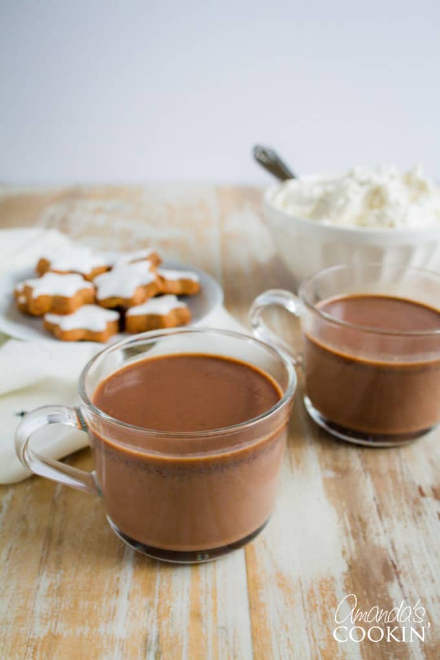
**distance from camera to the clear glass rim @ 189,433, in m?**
0.390 meters from the camera.

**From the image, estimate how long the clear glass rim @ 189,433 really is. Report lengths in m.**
Around 0.094 meters, longest side.

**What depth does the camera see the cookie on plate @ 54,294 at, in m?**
Around 0.596 meters.

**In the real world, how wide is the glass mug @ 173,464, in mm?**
Just about 100 millimeters.

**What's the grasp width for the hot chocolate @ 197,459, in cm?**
About 8.8 centimeters across.

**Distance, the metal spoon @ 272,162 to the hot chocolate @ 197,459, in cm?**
roughly 34.7 centimeters

